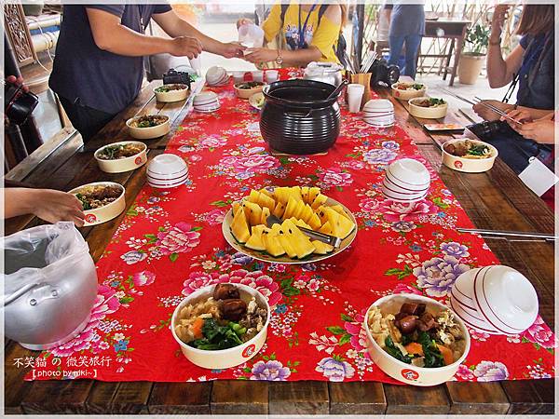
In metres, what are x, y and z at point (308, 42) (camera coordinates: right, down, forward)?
(0.22, -1.25, 3.10)

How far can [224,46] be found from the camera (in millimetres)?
2582

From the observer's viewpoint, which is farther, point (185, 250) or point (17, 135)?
point (17, 135)

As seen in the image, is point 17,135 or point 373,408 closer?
point 373,408

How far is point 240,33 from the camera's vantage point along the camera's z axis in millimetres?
2811

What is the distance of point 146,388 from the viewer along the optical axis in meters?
0.74

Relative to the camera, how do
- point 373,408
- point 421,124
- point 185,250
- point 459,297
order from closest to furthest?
point 373,408
point 459,297
point 185,250
point 421,124

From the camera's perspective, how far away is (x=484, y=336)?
2.76ft

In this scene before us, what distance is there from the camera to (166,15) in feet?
8.53

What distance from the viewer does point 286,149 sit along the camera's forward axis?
1537 millimetres

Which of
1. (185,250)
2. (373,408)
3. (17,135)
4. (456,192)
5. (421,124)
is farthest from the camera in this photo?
(17,135)

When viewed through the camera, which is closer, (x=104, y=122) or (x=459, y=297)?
(x=459, y=297)

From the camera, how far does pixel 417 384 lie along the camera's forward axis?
732 millimetres

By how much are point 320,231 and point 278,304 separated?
0.79 ft

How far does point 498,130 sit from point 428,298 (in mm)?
1453

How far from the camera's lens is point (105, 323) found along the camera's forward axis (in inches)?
34.7

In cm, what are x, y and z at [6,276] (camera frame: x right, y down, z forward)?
(-46, 11, 70)

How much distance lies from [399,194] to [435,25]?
5026 mm

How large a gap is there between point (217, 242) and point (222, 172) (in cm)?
46

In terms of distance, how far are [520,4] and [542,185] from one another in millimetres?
1361

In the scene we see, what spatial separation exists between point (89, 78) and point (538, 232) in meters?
1.98

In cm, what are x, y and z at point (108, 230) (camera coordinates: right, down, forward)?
(-49, 6, 120)

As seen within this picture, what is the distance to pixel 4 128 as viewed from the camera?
2.65 m
